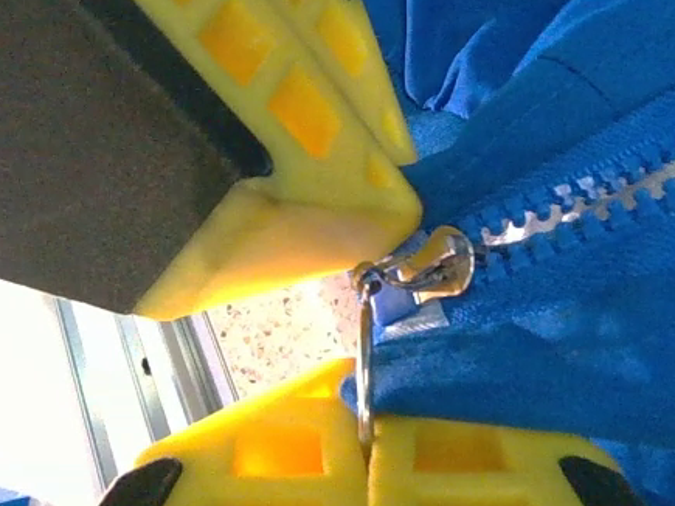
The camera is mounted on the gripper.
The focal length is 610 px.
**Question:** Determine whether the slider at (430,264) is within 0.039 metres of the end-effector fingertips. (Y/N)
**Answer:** Y.

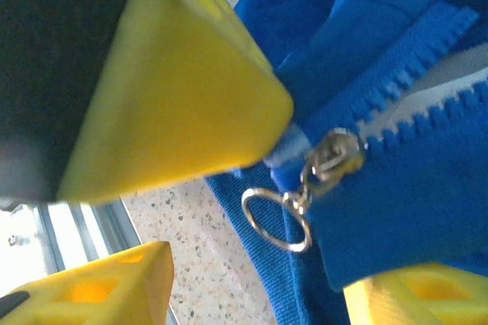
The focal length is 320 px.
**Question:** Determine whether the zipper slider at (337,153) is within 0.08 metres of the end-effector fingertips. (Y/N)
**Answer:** Y.

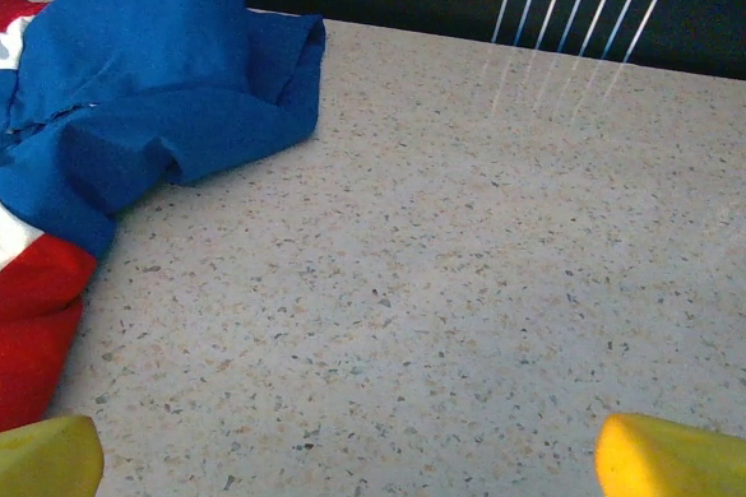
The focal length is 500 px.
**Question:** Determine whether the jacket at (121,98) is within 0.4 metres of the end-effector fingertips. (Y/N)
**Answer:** Y.

